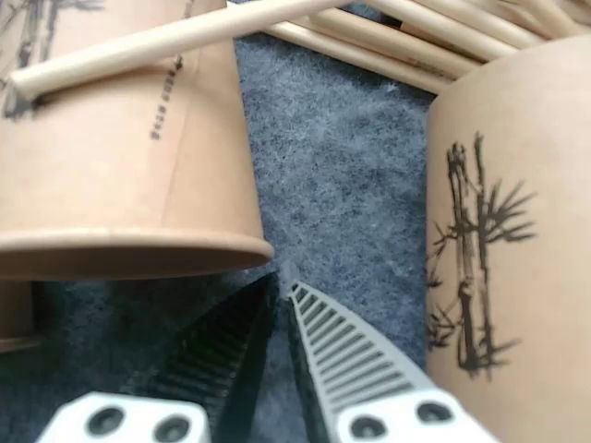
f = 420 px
Of pixel x=544, y=340 and pixel x=443, y=195, the one in front from the camera's view is pixel x=544, y=340.
Pixel x=250, y=110 has a depth from the camera of 142 mm.
As for pixel x=482, y=195 and pixel x=22, y=332, the farther away is pixel x=22, y=332.
From where the picture was taken, pixel x=175, y=80 is about 83 mm away.
Pixel x=346, y=274 has a depth from the camera of 134 mm.
Pixel x=346, y=274 and pixel x=544, y=340 sit about 68 mm from each other.
